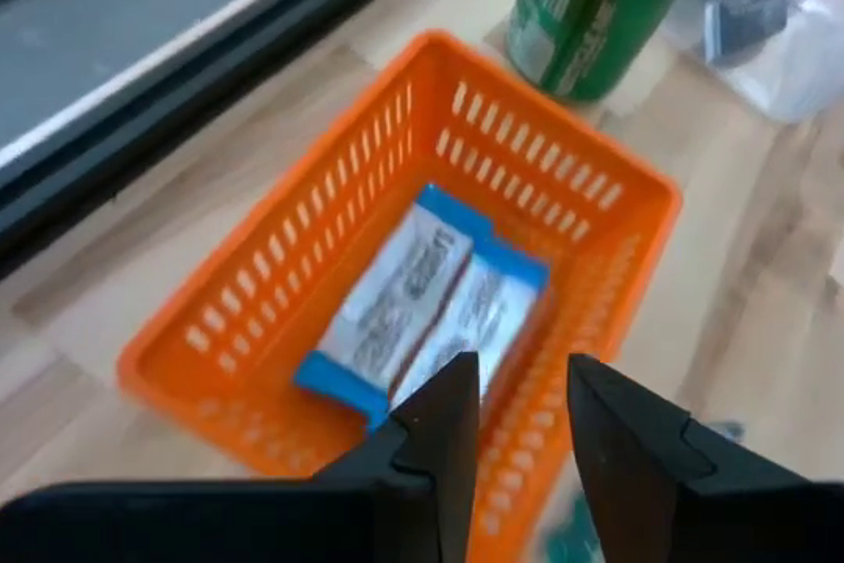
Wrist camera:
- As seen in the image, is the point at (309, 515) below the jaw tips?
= yes
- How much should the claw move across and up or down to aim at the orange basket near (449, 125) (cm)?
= left by 2.3, up by 4.6
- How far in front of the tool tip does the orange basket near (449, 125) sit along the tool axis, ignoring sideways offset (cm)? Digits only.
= 11.8
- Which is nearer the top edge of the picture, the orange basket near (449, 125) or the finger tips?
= the orange basket near (449, 125)
